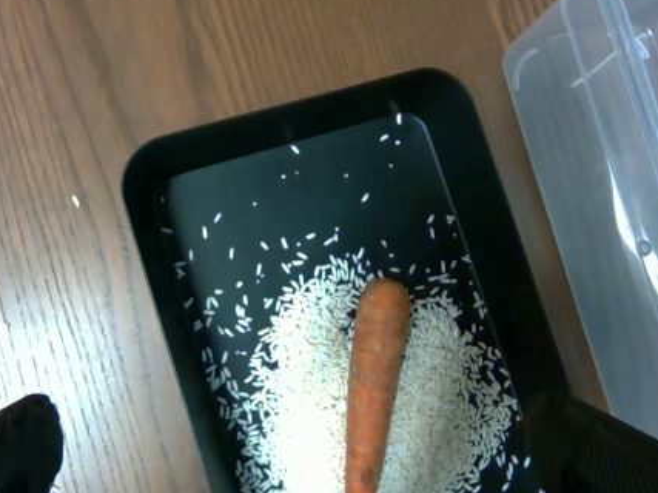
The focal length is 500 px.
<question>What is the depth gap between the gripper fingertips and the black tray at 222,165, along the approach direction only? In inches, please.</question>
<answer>7.9</answer>
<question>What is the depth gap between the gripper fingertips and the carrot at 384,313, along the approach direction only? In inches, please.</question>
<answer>5.7</answer>
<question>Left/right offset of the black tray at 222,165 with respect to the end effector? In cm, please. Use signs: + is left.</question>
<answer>+3.8</answer>
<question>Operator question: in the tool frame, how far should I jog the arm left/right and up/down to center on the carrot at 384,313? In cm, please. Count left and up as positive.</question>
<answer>[-4.9, -7.4]</answer>
